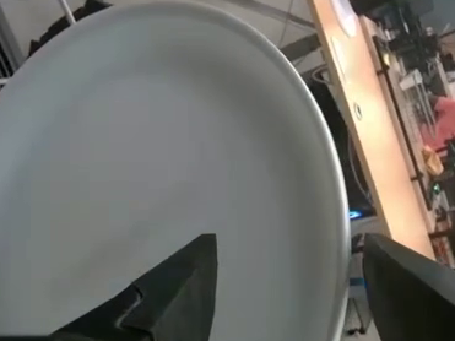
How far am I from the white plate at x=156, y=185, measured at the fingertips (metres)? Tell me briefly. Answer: Looks like 0.071 m.
